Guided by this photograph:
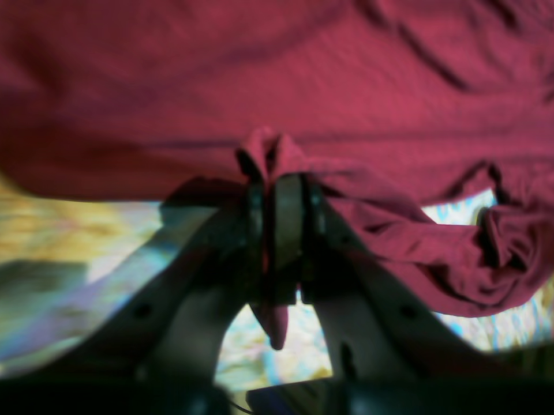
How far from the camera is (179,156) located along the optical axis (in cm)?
16.1

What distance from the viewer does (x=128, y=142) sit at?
6.26 inches

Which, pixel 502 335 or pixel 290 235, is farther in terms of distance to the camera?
pixel 502 335

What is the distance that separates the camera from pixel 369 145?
21.1 centimetres

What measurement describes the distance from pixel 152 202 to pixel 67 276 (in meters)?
0.05

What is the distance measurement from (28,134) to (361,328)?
0.16 meters

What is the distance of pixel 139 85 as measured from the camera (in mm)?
163

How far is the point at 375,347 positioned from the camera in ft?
0.21

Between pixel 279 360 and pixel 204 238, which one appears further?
pixel 279 360

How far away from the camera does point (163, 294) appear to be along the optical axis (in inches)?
2.69

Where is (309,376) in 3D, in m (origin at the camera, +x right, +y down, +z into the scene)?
(0.020, 0.107, 0.197)

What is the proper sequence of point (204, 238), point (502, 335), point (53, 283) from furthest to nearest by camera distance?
point (502, 335) > point (53, 283) > point (204, 238)

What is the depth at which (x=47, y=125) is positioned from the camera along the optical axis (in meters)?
0.15

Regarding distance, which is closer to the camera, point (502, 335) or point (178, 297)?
point (178, 297)

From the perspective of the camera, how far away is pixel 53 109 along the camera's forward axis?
0.14m

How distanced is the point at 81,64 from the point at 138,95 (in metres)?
0.03

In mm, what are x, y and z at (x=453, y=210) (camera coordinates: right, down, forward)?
(139, 2, 243)

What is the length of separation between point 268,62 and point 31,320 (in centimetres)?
18.0

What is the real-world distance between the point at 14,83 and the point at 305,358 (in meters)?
0.21

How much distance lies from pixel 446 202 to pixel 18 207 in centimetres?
26.5

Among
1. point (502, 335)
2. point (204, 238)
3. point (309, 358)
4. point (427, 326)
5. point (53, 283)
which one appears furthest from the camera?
point (502, 335)

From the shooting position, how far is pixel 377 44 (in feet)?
0.70

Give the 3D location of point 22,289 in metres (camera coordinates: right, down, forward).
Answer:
(-0.112, 0.036, 0.139)
